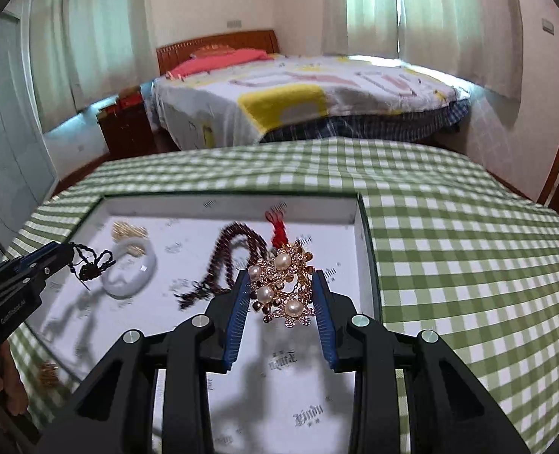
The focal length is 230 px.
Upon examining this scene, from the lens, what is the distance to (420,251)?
0.628 ft

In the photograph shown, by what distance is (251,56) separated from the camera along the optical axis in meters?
1.672

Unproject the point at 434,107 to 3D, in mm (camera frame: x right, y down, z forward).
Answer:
(697, -532, 770)

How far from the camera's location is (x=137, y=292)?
0.597ft

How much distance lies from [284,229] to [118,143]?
2143 millimetres

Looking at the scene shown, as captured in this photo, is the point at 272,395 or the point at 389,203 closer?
the point at 272,395

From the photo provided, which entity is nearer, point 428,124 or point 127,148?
point 428,124

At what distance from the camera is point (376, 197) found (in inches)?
9.56

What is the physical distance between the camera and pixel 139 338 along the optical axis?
62 mm

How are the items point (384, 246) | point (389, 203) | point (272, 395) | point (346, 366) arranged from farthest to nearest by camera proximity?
1. point (389, 203)
2. point (384, 246)
3. point (272, 395)
4. point (346, 366)

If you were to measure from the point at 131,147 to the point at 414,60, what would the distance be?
236.3 centimetres

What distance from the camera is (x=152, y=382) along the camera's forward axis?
0.056 meters

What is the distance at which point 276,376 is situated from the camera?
0.130 metres

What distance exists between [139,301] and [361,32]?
195.6 cm

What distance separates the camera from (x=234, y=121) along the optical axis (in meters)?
0.436

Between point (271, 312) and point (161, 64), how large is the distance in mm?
2491

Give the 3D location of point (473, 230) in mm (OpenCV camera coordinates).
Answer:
(222, 6, 199)

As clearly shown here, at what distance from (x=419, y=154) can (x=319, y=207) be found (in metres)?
0.278

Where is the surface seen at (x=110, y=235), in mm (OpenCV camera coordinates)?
(-218, 13, 244)

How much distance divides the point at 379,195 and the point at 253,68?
112.9 cm

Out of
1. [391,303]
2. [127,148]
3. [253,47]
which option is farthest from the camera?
[253,47]

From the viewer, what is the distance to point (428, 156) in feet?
1.145
